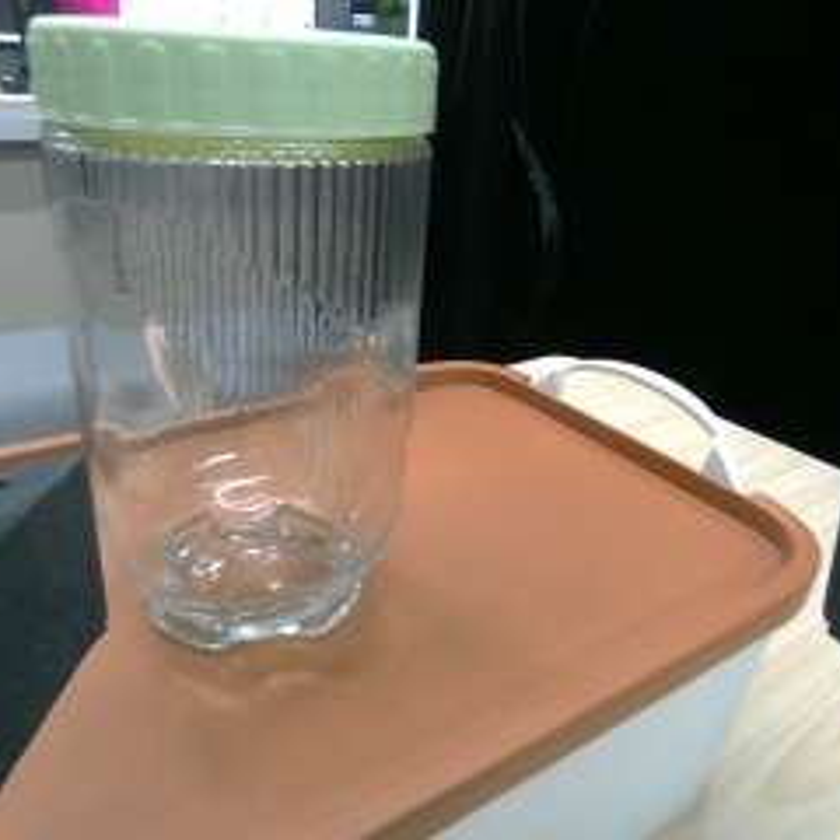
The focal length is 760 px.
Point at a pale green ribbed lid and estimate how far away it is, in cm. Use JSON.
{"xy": [127, 75], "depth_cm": 12.2}
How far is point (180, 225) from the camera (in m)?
0.133
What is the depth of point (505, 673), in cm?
18.2
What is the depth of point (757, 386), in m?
1.148
